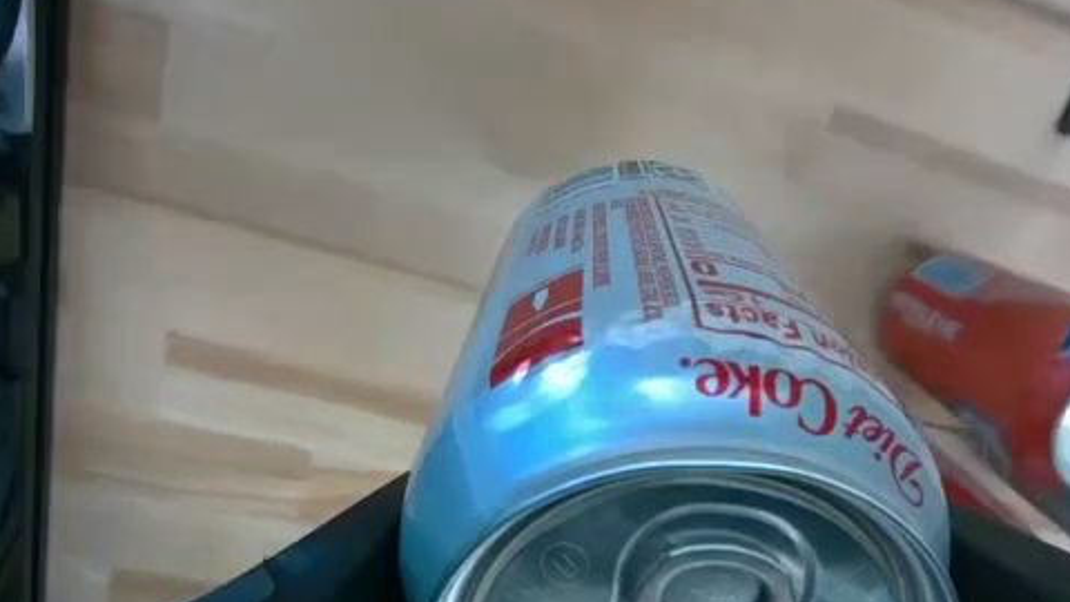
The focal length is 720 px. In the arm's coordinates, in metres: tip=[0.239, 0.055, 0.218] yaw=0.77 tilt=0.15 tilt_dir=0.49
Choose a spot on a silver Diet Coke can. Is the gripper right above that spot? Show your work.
Silver Diet Coke can: at (678, 538)
Where the gripper would land: (657, 505)
Gap right in the picture ≈ -0.006 m (as if seen from straight overhead; perspective puts the point's pixel right of the landing spot)
Gap up in the picture ≈ 0.018 m (as if seen from straight overhead; perspective puts the point's pixel below the landing spot)
Picture right, in the arm's axes = (cos(yaw), sin(yaw)) = (cos(0.77), sin(0.77)) = (0.718, 0.696)
Picture up, in the arm's axes = (-sin(yaw), cos(yaw)) = (-0.696, 0.718)
Move = gap right × picture right + gap up × picture up = -0.006 × (0.718, 0.696) + 0.018 × (-0.696, 0.718) = (-0.017, 0.009) m
Goal = tip + move = (0.239, 0.055) + (-0.017, 0.009) = (0.222, 0.064) m
Distance to move = √((-0.017)² + 0.009²) = 0.019 m
Lined up (within 0.02 m)? 0.019 < 0.02, so yes
